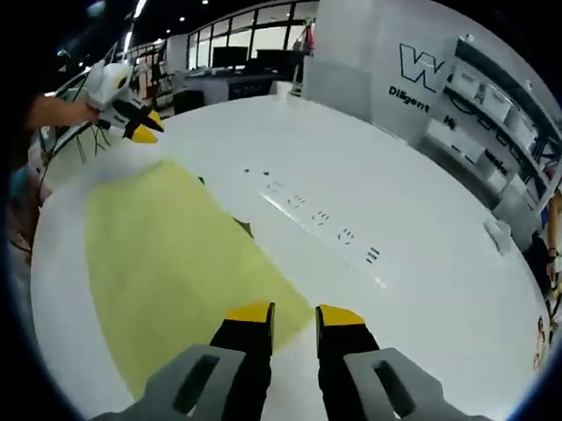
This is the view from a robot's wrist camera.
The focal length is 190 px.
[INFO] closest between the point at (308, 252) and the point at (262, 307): The point at (262, 307)
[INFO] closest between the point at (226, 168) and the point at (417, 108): The point at (226, 168)
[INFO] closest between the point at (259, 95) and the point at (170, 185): The point at (170, 185)
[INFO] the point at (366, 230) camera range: 24.5 cm
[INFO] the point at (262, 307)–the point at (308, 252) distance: 12.0 cm
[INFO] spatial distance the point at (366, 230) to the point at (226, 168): 24.1 cm
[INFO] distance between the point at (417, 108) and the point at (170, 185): 237.7 cm
